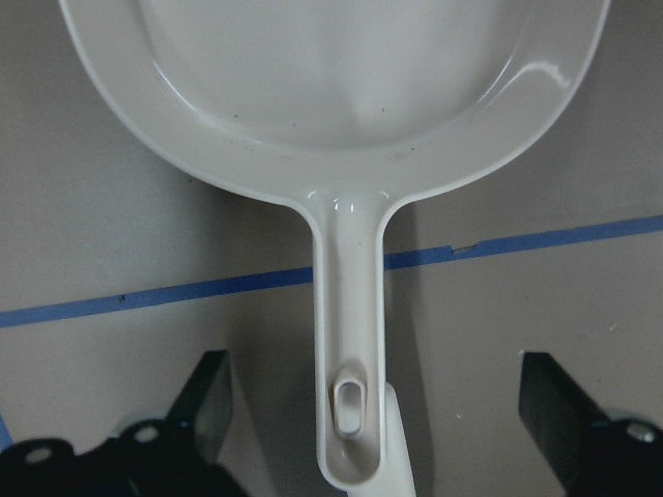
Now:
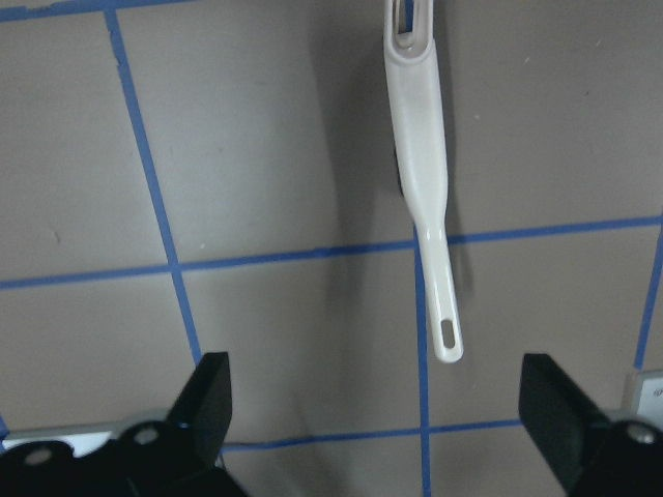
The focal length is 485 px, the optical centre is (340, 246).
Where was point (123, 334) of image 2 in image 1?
out of view
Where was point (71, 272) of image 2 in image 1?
out of view
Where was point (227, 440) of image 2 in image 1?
out of view
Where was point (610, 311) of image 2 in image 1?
out of view
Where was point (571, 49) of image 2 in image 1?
[579, 339]
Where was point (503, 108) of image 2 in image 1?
[495, 408]
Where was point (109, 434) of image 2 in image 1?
out of view
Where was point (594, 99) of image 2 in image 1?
[611, 390]
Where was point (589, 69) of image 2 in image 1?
[604, 359]
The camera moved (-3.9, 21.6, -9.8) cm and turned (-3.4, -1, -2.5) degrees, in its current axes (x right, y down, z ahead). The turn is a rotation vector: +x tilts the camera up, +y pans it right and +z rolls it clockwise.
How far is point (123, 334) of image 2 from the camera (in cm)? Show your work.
In image 1: out of view, so can't triangulate
Depth by eye ≈ 50.3 cm
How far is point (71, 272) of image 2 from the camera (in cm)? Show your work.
In image 1: out of view, so can't triangulate
Depth by eye ≈ 47.3 cm
